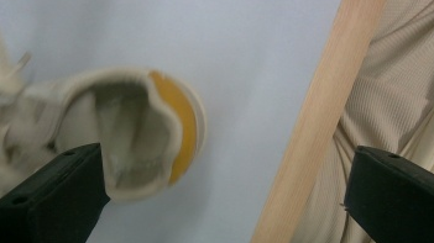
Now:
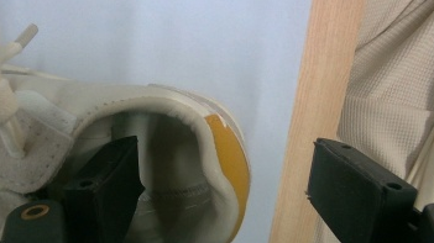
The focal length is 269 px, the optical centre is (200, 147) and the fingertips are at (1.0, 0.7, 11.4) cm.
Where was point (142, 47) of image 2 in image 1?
out of view
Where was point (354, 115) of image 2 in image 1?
[362, 92]
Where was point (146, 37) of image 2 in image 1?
out of view
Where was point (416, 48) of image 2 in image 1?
[423, 48]
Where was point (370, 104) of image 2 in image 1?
[378, 85]
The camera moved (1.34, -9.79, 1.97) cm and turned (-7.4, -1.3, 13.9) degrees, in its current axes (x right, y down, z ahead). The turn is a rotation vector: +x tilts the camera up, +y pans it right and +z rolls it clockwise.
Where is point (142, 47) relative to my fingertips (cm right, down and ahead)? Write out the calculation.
Match in image 1: out of view, so can't triangulate
Depth ≈ 12.8 cm
Right of the camera = (x − centre x) × depth / focal length = (142 − 200) × 12.8 / 269 = -2.8 cm
Down from the camera = (y − centre y) × depth / focal length = (47 − 147) × 12.8 / 269 = -4.8 cm
From the fingertips = (right, down, depth) − fingertips = (-2.8, -4.8, 12.8) − (1.0, 0.7, 11.4) = (-3.8, -5.5, 1.4) cm
Is that point where the fingertips would close? no
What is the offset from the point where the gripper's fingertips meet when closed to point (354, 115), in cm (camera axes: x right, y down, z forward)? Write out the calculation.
Match in image 1: (362, 92)
Lens distortion: small
Without the rotation = (362, 92) rotated by (7.4, 1.3, -13.9) degrees = (355, 13)
Disparity in y = 13 − 115 = -102 px
Pixels from centre = 13 − 147 = -134 px
Depth = (focal length × move down − pixels from centre × move ahead) / disparity = (269 × (-9.79) − (-134) × 1.97) / (-102) = (-2633.51 − (-263.98)) / (-102) = -2369.53 / (-102) = 23.2 cm
Right of the camera = (x − centre x) × depth / focal length = (354 − 200) × 23.2 / 269 = 13.3 cm
Down from the camera = (y − centre y) × depth / focal length = (115 − 147) × 23.2 / 269 = -2.8 cm
From the fingertips = (right, down, depth) − fingertips = (13.3, -2.8, 23.2) − (1.0, 0.7, 11.4) = (12.3, -3.5, 11.8) cm
Is that point where the fingertips would close? no
